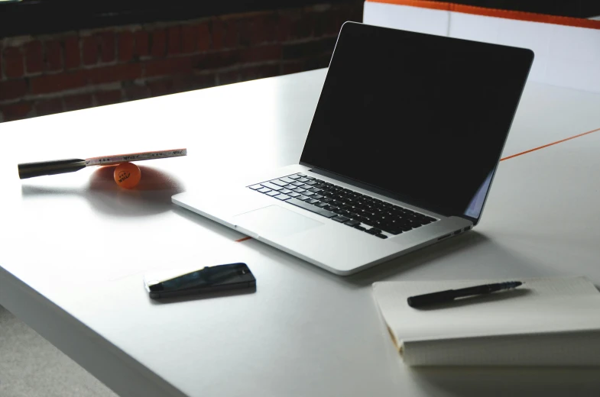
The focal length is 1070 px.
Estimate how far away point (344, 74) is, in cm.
160.2
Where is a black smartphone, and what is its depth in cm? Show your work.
Pixel: (204, 282)
Endpoints: (146, 289), (253, 275)
Apparent span = √((253 - 146)² + (289 - 275)²) = 108 px
Physical span ≈ 12.7 cm
Depth = focal length × physical span / apparent span = 1070 × 12.7 / 108 = 125.8 cm
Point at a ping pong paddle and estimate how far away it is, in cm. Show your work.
Pixel: (90, 162)
Endpoints: (20, 170), (186, 150)
Apparent span = √((186 - 20)² + (170 - 150)²) = 167 px
Physical span ≈ 24.8 cm
Depth = focal length × physical span / apparent span = 1070 × 24.8 / 167 = 158.9 cm
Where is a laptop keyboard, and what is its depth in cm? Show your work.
Pixel: (343, 205)
Endpoints: (248, 187), (435, 221)
Apparent span = √((435 - 248)² + (221 - 187)²) = 190 px
Physical span ≈ 25.6 cm
Depth = focal length × physical span / apparent span = 1070 × 25.6 / 190 = 144.2 cm
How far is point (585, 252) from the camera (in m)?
1.38
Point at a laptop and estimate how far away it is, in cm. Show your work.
Pixel: (384, 150)
Endpoints: (258, 239), (527, 50)
Apparent span = √((527 - 258)² + (239 - 50)²) = 329 px
Physical span ≈ 45.2 cm
Depth = focal length × physical span / apparent span = 1070 × 45.2 / 329 = 147.0 cm
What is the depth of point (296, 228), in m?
1.39
